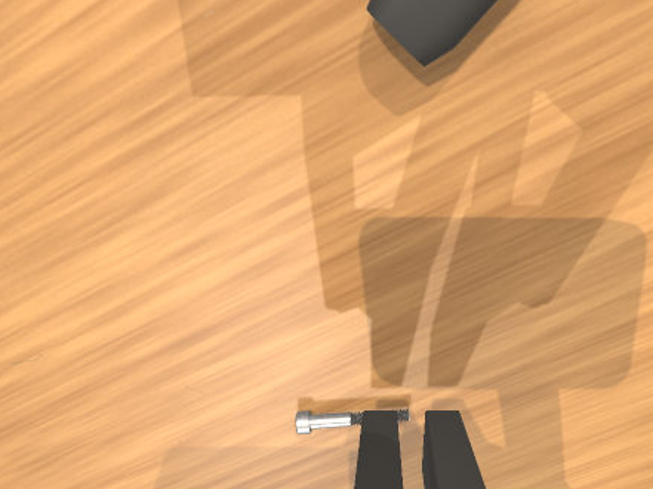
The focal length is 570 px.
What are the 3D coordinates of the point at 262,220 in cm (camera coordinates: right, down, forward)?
(-1.4, -0.5, 13.2)

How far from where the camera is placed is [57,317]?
146 millimetres

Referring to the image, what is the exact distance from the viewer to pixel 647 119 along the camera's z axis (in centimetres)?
11.8

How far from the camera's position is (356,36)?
11.3 cm

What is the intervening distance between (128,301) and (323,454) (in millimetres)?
71

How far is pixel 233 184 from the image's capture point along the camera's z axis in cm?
12.8

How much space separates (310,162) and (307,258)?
24 mm

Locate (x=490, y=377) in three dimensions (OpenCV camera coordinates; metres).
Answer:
(0.045, 0.036, 0.150)

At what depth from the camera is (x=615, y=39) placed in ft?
0.364

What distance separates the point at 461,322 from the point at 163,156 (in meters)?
0.081

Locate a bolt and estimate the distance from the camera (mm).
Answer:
[333,420], 153 mm

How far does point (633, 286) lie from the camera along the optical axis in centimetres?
13.6

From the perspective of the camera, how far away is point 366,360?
149 millimetres

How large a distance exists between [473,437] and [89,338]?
0.356 ft

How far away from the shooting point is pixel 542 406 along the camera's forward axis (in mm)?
154
